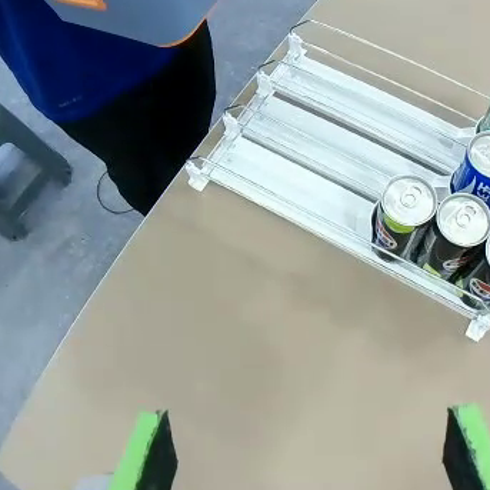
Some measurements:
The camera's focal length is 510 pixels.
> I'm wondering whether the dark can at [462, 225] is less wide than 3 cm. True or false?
false
